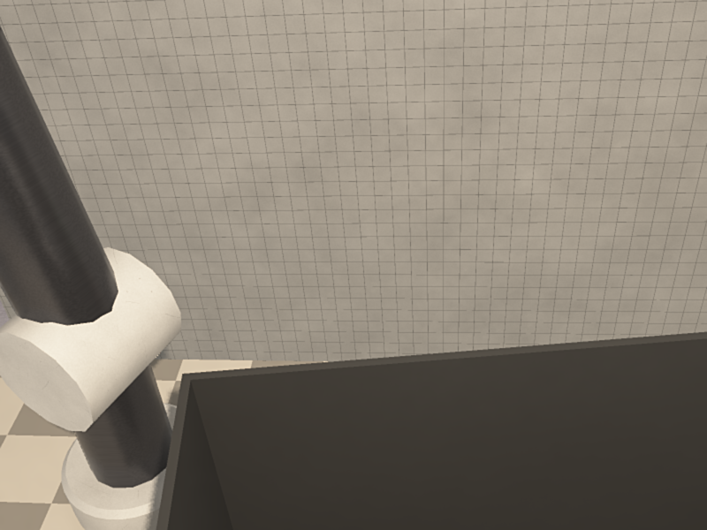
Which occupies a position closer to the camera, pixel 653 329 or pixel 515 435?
pixel 515 435

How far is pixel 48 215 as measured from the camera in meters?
0.387

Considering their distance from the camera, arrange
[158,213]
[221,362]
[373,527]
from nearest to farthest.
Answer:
[373,527], [221,362], [158,213]

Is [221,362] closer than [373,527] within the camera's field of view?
No

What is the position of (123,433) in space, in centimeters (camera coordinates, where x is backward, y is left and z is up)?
(-46.7, 13.4, -9.8)

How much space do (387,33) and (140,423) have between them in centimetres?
36.0

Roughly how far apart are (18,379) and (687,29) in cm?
53.5

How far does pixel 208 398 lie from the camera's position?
15.20 inches

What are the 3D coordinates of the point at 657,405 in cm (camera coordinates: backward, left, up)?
(-40.4, -15.3, -7.1)

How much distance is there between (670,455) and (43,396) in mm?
338

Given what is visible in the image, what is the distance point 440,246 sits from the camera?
773mm

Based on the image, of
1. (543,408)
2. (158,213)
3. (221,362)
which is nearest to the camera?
(543,408)

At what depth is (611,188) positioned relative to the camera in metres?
0.716

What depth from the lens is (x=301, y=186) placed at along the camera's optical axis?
0.744 meters

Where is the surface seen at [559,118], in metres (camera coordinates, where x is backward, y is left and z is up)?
(-0.677, -0.174, 0.123)

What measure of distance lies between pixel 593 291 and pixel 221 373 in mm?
511

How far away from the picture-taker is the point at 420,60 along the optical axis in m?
0.655

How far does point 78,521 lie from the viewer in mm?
521

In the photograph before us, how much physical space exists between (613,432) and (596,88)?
34.1 centimetres

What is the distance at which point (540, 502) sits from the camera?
45.1 cm

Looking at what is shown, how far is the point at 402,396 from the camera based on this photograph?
1.283 feet

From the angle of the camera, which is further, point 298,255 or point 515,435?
point 298,255

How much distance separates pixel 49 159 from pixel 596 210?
1.660 ft
